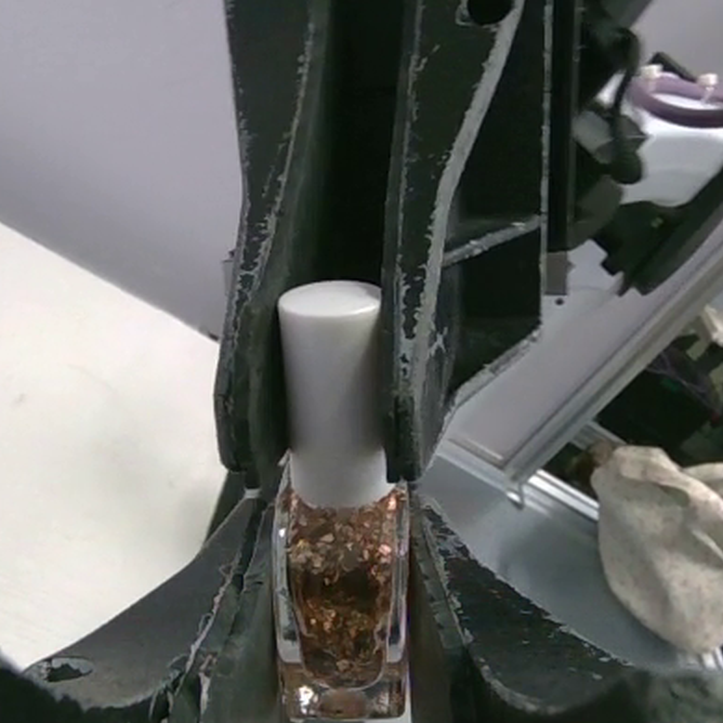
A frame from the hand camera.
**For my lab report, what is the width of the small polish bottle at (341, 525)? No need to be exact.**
21 millimeters

